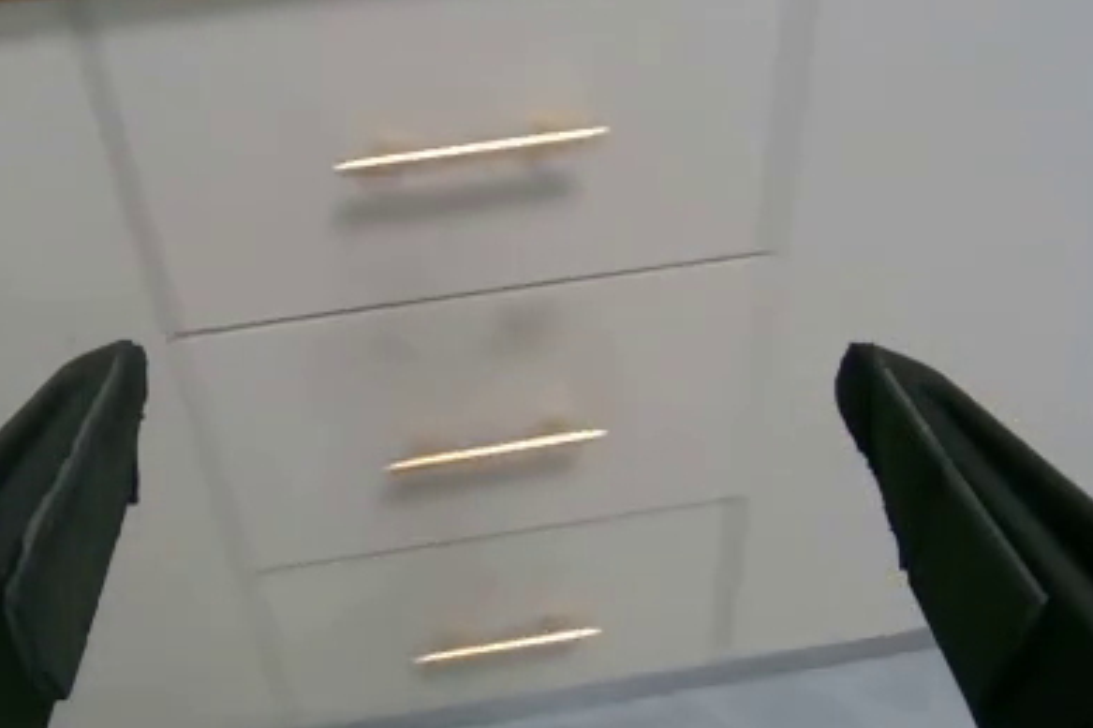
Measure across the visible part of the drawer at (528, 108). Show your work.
True size ≈ 39.2 cm
Opposite edges: (133, 161), (770, 76)
Size in pixels = √((770 − 133)² + (161 − 76)²) = 643 px
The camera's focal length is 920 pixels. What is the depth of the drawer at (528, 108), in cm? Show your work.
Depth = focal length × true size ÷ size in pixels = 920 × 39.2 ÷ 643 = 56.1 cm
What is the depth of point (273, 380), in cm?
63.6
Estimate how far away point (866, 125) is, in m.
0.60
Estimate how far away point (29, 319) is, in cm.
58.1
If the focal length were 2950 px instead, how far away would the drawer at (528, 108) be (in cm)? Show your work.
Depth = focal length × true size ÷ size in pixels = 2950 × 39.2 ÷ 643 = 179.8 cm
